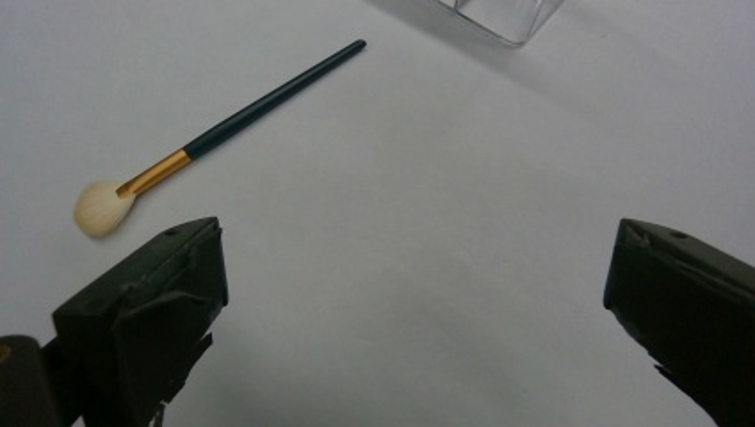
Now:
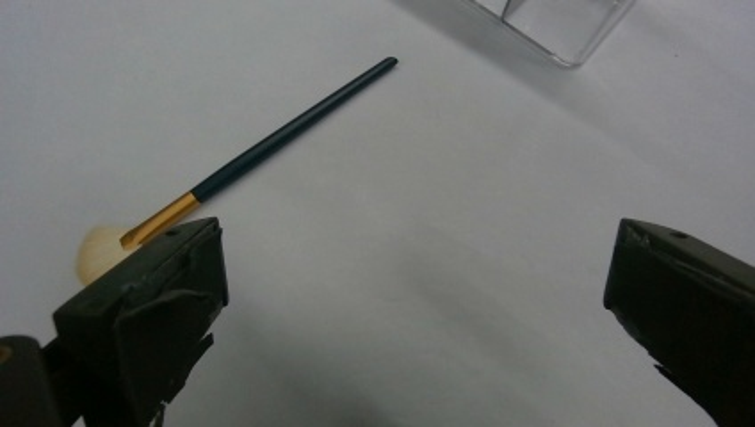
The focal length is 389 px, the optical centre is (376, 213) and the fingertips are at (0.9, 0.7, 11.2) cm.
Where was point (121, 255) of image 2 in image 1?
[117, 206]
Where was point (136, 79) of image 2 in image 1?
[136, 62]
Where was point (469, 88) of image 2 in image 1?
[428, 64]
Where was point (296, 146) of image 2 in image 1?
[278, 112]
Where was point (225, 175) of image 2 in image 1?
[214, 135]
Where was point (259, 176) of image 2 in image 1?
[245, 137]
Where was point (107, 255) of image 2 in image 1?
[104, 202]
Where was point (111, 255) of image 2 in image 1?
[108, 202]
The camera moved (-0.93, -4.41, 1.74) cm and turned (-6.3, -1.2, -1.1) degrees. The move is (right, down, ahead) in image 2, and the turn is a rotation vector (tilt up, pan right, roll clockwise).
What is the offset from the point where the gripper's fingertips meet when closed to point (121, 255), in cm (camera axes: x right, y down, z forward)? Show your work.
In image 1: (117, 206)
Lens distortion: small
Corrected for the turn = (117, 206) rotated by (6.3, 1.2, 1.1) degrees = (127, 158)
Parallax in y = 158 − 255 = -97 px
Pixels from centre = 158 − 213 = -55 px
Depth = (focal length × move down − pixels from centre × move ahead) / parallax = (389 × (-4.41) − (-55) × 1.74) / (-97) = (-1715.49 − (-95.7)) / (-97) = -1619.79 / (-97) = 16.7 cm
Right of the camera ≈ -11.1 cm
Down from the camera ≈ 1.8 cm
Offset = (right, down, depth) − fingertips = (-11.1, 1.8, 16.7) − (0.9, 0.7, 11.2) = (-12.0, 1.1, 5.5) cm
Between the fingers? no
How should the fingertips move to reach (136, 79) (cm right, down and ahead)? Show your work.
In image 1: (136, 62)
Lens distortion: small
Corrected for the turn = (136, 62) rotated by (6.3, 1.2, 1.1) degrees = (139, 8)
Parallax in y = 8 − 79 = -71 px
Pixels from centre = 8 − 213 = -205 px
Depth = (focal length × move down − pixels from centre × move ahead) / parallax = (389 × (-4.41) − (-205) × 1.74) / (-71) = (-1715.49 − (-356.7)) / (-71) = -1358.79 / (-71) = 19.1 cm
Right of the camera ≈ -11.9 cm
Down from the camera ≈ -6.7 cm
Offset = (right, down, depth) − fingertips = (-11.9, -6.7, 19.1) − (0.9, 0.7, 11.2) = (-12.8, -7.4, 7.9) cm
Between the fingers? no
